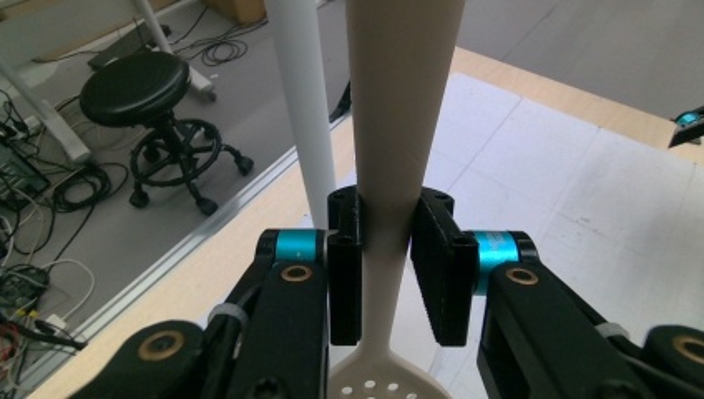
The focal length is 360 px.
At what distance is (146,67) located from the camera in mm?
1082

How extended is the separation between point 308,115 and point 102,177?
5.213 ft

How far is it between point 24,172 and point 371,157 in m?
1.719

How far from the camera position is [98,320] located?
110.3 centimetres

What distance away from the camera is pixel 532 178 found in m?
0.502

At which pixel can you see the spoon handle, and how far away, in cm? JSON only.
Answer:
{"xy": [399, 125], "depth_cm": 7.7}

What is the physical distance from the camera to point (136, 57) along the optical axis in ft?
3.664

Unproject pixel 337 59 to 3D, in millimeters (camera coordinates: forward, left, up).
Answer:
(1834, 74, 717)

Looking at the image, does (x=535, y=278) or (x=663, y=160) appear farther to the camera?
(x=663, y=160)

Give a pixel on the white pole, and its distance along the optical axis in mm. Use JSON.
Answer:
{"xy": [303, 107], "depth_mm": 169}

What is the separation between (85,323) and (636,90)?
2277 mm

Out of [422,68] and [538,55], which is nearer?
[422,68]

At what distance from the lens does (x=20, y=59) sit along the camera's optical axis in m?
1.432

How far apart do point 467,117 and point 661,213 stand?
0.287 meters

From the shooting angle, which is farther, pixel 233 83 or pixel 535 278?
pixel 233 83

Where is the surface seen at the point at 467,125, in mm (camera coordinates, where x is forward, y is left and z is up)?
(570, -182, 118)

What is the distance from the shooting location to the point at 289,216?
49.0 cm

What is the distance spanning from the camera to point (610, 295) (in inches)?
15.72

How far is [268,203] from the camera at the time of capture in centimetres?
51.5
